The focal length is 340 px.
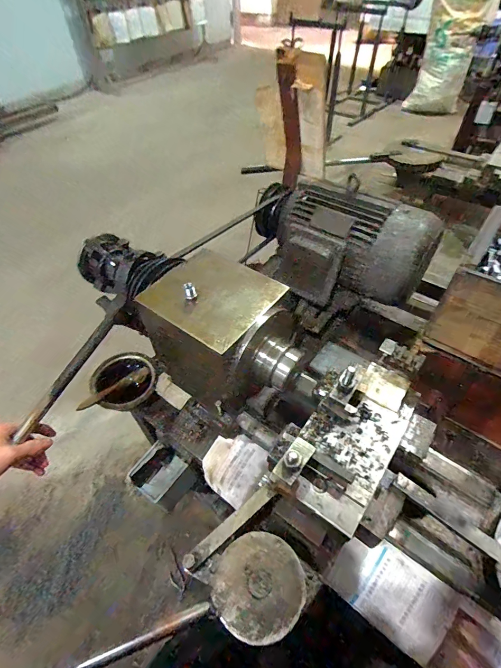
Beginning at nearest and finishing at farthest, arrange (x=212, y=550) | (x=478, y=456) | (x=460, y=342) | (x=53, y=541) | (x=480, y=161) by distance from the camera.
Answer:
1. (x=212, y=550)
2. (x=460, y=342)
3. (x=478, y=456)
4. (x=480, y=161)
5. (x=53, y=541)

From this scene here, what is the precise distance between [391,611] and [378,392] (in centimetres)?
30.2

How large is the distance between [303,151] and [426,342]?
60.8cm

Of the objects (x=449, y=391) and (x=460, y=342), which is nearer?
(x=460, y=342)

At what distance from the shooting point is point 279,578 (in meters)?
0.38

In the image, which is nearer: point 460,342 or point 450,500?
point 450,500

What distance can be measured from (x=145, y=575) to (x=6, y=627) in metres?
0.42

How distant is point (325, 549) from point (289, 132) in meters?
0.92

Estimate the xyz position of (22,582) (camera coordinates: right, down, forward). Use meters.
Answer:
(-0.762, 0.833, 1.145)

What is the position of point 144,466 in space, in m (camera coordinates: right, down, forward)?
(-0.213, 0.266, 0.684)

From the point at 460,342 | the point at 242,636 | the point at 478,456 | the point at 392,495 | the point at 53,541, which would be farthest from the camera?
the point at 53,541

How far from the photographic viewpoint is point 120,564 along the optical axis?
1215 mm

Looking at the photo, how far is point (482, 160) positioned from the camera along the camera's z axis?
1.07 metres

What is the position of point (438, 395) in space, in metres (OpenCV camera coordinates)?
(0.362, 0.117, 0.658)

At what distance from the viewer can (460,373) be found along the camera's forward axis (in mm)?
647

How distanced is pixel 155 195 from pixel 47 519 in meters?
1.21

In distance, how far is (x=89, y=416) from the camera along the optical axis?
1395 millimetres

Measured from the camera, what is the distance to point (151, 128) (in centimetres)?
74.9

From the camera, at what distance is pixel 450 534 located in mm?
465

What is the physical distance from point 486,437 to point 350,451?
367 mm

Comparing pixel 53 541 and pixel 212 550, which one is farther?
pixel 53 541

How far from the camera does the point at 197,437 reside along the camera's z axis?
0.69 meters

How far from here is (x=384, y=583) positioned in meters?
0.49
